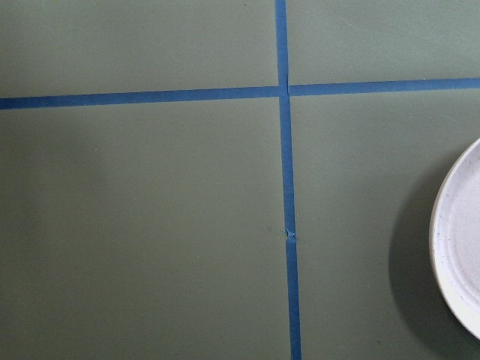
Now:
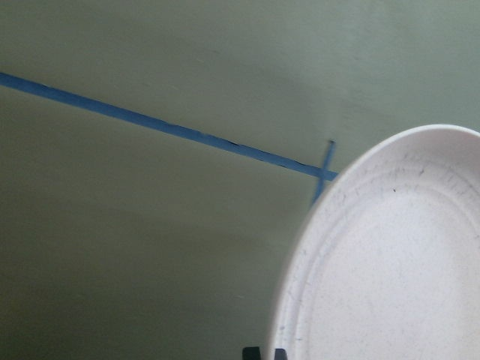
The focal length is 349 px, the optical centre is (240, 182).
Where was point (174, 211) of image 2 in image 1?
out of view
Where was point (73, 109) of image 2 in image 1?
[449, 93]
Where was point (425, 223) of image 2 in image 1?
out of view
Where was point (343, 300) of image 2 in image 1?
out of view
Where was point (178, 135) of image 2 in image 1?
out of view
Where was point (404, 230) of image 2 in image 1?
out of view
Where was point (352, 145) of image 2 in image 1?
out of view
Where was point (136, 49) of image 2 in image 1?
out of view
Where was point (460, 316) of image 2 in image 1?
out of view
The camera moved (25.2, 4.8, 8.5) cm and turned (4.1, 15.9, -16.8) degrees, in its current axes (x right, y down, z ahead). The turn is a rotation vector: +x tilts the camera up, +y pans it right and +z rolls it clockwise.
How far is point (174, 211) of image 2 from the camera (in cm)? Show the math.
Match in image 1: out of view, so can't triangulate
Depth ≈ 31.9 cm
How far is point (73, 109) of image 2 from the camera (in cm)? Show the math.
Match in image 1: (449, 93)
Lens distortion: small
Corrected for the turn = (449, 93) rotated by (-4.1, -15.9, 16.8) degrees = (344, 171)
Disparity in x = 344 - 73 = 271 px
Pixels from centre = 344 - 240 = 104 px
Depth = (focal length * move right - pixels from centre * move ahead) / disparity = (349 * 25.2 - 104 * 8.5) / 271 = (8794.8 - 884) / 271 = 7910.8 / 271 = 29.2 cm
